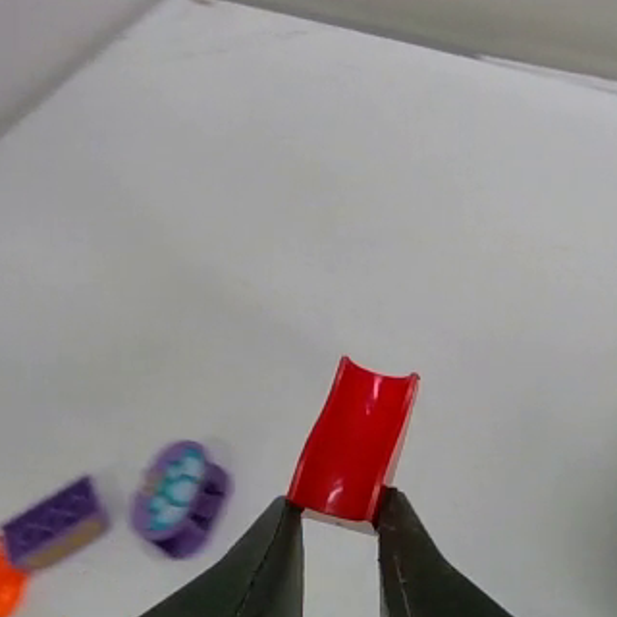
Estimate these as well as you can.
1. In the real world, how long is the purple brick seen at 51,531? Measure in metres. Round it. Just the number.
0.06
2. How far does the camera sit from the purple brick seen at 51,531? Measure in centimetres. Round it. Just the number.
45
